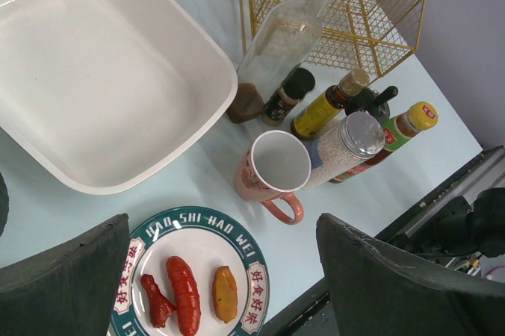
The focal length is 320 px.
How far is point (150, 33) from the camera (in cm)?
49.5
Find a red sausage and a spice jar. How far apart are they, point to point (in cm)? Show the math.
Red sausage: pixel (180, 272), depth ≈ 38.4 cm
Spice jar: pixel (349, 145), depth ≈ 38.6 cm
Gap in the image plane ≈ 25.5 cm
Depth gap = 38.6 - 38.4 = 0.2 cm
Total distance = √(gap in the image plane² + depth gap²) = √(25.5² + 0.2²) = 25.5 cm
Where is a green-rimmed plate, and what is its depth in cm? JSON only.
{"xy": [193, 233], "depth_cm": 42.6}
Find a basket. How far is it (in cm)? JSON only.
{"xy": [367, 24], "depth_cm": 67.3}
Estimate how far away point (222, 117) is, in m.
0.508
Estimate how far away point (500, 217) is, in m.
0.439
